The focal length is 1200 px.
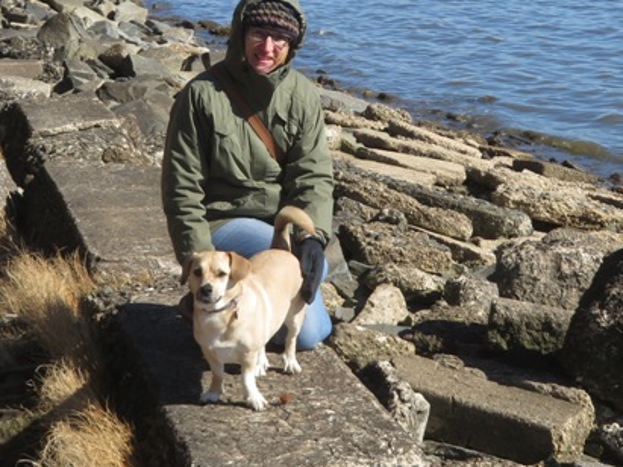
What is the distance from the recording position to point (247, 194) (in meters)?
4.88

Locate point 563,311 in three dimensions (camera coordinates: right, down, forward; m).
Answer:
(1.28, 0.39, 6.24)

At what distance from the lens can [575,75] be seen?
74.9 ft

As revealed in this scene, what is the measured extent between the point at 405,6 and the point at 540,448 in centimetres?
3134

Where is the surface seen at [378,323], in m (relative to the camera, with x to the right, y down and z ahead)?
(0.37, 0.49, 6.68)

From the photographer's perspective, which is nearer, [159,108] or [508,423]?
[508,423]

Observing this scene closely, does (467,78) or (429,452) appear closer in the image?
(429,452)

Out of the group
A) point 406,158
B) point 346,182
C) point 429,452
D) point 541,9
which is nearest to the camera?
point 429,452

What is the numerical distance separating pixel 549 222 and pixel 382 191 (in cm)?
178

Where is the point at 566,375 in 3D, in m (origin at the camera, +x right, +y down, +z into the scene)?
(1.21, 0.67, 5.82)

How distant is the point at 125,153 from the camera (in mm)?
8725

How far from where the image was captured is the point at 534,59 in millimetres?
24782

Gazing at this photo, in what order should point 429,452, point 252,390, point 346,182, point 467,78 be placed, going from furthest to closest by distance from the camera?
point 467,78 → point 346,182 → point 429,452 → point 252,390

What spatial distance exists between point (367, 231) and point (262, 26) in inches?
160

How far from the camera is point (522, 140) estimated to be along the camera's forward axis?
57.8ft

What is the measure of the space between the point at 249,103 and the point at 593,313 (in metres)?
1.97

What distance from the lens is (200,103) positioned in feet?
15.2

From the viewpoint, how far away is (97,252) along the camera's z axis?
6.14 m

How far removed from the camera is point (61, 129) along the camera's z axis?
8739mm

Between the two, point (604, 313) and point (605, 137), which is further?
point (605, 137)

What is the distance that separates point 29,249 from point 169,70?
9.99 meters

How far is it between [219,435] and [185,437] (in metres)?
0.11

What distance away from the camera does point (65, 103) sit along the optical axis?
9.44 metres
